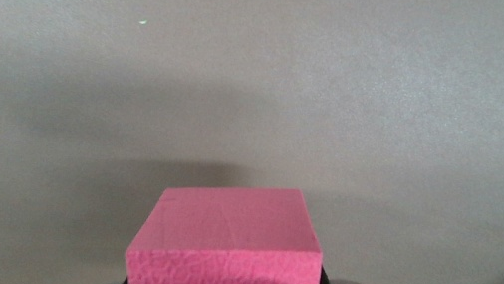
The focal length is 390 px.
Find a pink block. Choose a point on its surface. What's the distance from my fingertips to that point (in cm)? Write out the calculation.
Where the fingertips would meet: pixel (232, 256), depth ≈ 16.4 cm
Pink block: pixel (225, 261), depth ≈ 11.0 cm
Forward = object depth - fingertip depth = 11.0 - 16.4 = -5.4 cm
Right of the fingertips ≈ 0.2 cm
Down from the fingertips ≈ -1.8 cm
Total distance = √(forward² + right² + down²) = √((-5.4)² + 0.2² + (-1.8)²) = 5.7 cm
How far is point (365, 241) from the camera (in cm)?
23.4
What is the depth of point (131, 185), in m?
0.231
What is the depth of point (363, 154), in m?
0.230
